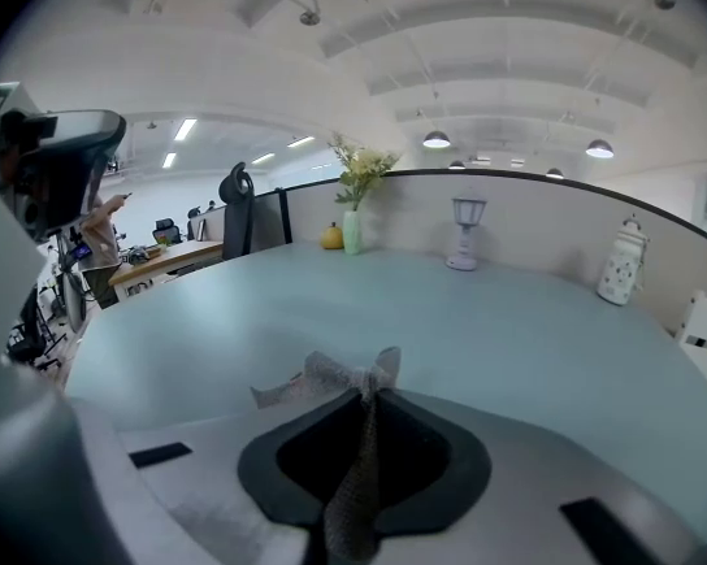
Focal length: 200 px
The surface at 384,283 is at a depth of 14.6 inches.
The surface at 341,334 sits 9.3 inches from the camera.
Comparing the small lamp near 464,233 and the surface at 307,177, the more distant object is the surface at 307,177.
